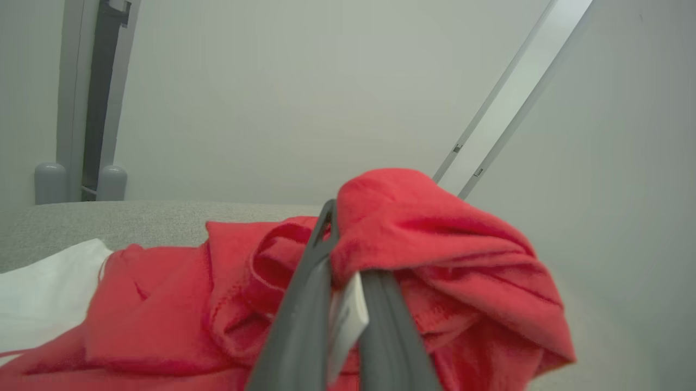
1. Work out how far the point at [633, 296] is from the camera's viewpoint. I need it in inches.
24.0 inches
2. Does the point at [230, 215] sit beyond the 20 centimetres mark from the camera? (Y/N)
Y
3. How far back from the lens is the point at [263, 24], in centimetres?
44.8 centimetres
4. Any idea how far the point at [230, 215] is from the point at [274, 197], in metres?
0.415 metres
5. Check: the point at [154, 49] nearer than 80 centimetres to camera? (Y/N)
Y
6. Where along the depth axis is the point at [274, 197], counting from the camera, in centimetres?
71.5 centimetres
